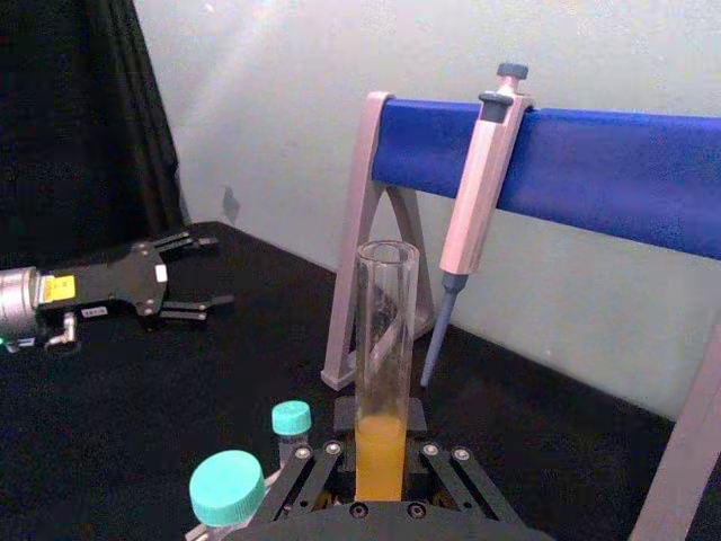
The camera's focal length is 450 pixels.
Checking: how far is point 183,250 from my camera right now? [meters] Round it. Answer: 0.42
Tell me the distance from the camera to the test tube at 384,337. [meters] Round it. Answer: 0.12
What's the distance to point 480,433 from the camera position? [meters] Round it. Answer: 0.39
Tell me whether point 32,153 is closer to the camera than point 514,479. Answer: No
What's the range from the camera to point 402,166? [meters] Round it. Answer: 0.36
How far from the test tube at 384,337 is point 183,250? [meters] Round it. Answer: 0.35
Distance from point 514,479 to point 32,153? [meters] Round it. Answer: 0.93
Give me the depth of point 147,213. [meters] Round it. Answer: 0.94
